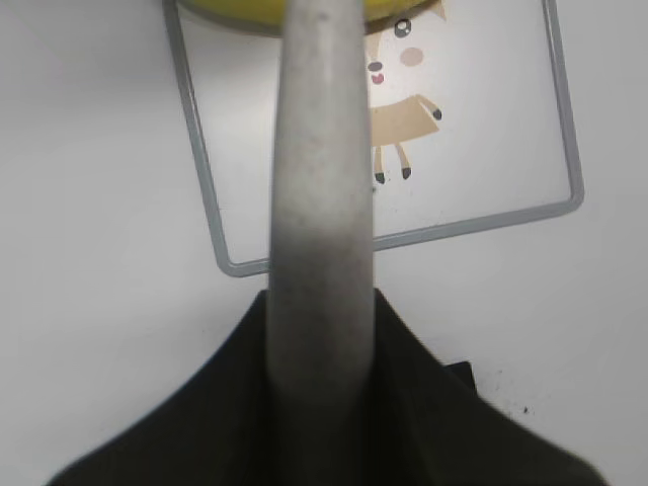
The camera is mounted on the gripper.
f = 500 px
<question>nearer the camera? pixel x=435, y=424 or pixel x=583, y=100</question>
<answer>Pixel x=435, y=424</answer>
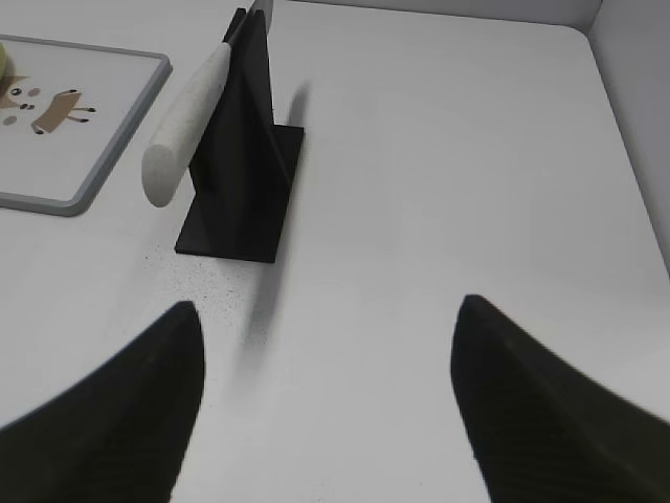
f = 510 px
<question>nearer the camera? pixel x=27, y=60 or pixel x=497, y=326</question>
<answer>Pixel x=497, y=326</answer>
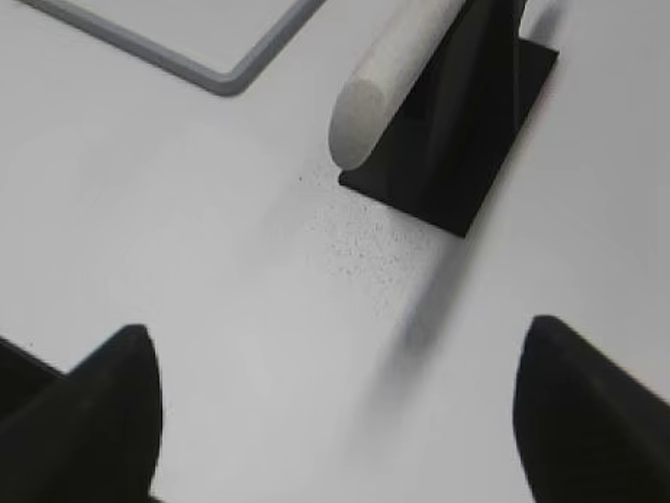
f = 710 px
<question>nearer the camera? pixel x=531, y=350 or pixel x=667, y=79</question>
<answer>Pixel x=531, y=350</answer>
